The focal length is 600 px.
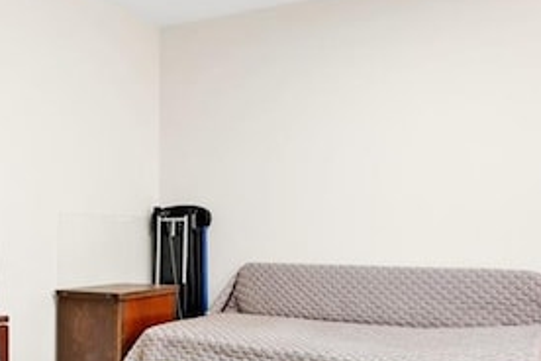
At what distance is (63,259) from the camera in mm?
3428

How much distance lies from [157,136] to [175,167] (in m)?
0.27

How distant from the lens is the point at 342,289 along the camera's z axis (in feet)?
11.5

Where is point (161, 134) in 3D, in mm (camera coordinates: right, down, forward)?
(-773, -306, 4353)

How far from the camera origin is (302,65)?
3912 millimetres

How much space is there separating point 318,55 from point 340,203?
92 cm

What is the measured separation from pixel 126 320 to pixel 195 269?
84 cm

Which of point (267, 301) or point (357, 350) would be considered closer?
point (357, 350)

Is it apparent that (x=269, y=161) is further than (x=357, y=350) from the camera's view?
Yes

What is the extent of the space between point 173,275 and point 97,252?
0.57 m

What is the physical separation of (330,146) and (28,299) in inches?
77.5

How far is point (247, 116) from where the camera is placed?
4061 mm

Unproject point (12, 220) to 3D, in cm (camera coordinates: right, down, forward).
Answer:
(-134, 22, 312)

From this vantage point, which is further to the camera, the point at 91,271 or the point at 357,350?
the point at 91,271

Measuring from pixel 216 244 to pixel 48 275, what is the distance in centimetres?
116

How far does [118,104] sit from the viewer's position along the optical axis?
157 inches

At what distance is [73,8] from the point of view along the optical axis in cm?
367

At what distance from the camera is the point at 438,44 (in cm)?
354

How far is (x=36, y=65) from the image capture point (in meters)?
3.36

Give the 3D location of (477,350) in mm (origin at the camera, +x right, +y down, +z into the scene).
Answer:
(908, 747, 2540)

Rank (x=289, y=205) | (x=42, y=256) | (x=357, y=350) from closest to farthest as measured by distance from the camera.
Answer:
(x=357, y=350) → (x=42, y=256) → (x=289, y=205)

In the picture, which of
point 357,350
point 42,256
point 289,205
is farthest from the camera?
point 289,205

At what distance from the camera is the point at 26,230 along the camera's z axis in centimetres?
319
